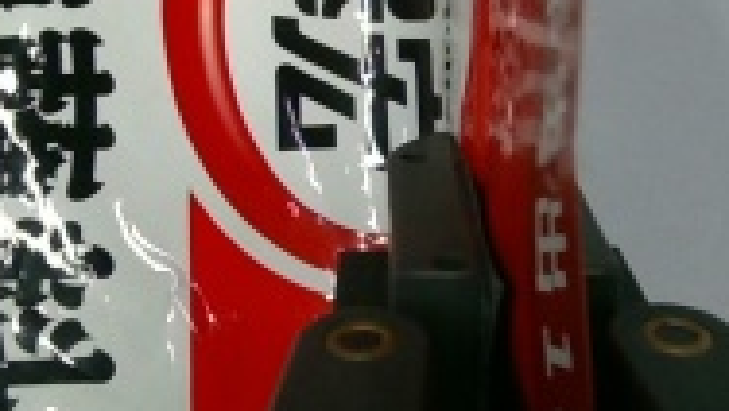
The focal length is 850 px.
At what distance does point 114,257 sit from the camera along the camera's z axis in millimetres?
123

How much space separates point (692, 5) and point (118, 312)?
3.69 inches

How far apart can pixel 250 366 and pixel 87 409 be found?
0.92 inches

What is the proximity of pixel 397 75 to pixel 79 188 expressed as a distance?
4.9 cm

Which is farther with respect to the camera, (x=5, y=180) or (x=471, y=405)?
(x=5, y=180)

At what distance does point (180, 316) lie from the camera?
123mm

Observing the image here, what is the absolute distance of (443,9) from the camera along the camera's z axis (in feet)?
0.396

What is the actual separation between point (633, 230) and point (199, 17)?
71 mm

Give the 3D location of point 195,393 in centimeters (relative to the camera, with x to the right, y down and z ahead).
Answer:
(-2.4, 2.6, 12.2)

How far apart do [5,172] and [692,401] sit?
100 millimetres

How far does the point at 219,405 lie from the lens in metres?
0.122

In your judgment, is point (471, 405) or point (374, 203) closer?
point (471, 405)

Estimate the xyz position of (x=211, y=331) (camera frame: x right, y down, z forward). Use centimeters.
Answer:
(-2.2, 1.8, 12.3)

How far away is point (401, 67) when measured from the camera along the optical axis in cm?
12.2

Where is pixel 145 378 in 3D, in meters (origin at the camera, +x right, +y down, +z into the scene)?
(-0.031, 0.024, 0.122)

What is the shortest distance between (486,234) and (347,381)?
0.082 feet

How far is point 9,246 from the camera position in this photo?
12.4 cm

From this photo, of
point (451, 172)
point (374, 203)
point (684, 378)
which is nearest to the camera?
point (684, 378)

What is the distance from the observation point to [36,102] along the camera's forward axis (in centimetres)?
12.5

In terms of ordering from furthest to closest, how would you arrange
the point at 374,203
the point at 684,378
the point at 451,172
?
the point at 374,203, the point at 451,172, the point at 684,378

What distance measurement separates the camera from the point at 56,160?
0.124 meters

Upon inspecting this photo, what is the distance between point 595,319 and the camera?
0.077 meters

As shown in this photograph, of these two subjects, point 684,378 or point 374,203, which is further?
point 374,203
